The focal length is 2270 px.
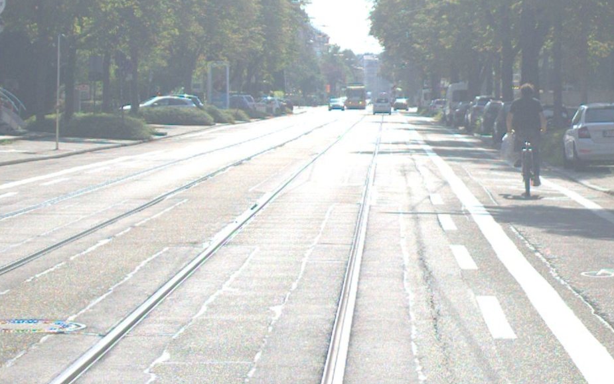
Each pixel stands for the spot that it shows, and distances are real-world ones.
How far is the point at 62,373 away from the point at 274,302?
431cm

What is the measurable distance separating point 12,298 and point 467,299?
3.38 m

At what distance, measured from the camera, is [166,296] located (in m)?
17.2

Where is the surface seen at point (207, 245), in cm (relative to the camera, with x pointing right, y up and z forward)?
(-99, -53, 2278)

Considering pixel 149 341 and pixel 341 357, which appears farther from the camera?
pixel 149 341

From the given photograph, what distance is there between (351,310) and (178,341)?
7.87 ft

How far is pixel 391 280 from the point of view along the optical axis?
18.7 m

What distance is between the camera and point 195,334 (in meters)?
14.5

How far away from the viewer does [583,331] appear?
15.0 meters

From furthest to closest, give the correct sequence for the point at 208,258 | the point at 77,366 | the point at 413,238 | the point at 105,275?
1. the point at 413,238
2. the point at 208,258
3. the point at 105,275
4. the point at 77,366

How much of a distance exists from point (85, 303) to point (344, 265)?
162 inches

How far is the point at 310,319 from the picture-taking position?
602 inches

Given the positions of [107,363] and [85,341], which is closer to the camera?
[107,363]

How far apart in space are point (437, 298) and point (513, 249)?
5488 mm

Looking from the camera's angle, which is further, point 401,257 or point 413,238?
point 413,238

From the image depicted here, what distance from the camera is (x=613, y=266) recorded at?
2057cm

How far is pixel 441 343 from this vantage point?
14.0m

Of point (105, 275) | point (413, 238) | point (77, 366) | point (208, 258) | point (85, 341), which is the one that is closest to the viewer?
point (77, 366)

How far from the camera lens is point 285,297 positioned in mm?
17058

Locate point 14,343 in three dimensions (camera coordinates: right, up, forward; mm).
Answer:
(-1779, -914, 13902)

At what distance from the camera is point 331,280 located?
18729mm

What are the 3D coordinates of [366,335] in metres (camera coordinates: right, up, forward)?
(0.38, -0.92, 14.73)

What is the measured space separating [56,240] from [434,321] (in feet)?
28.9
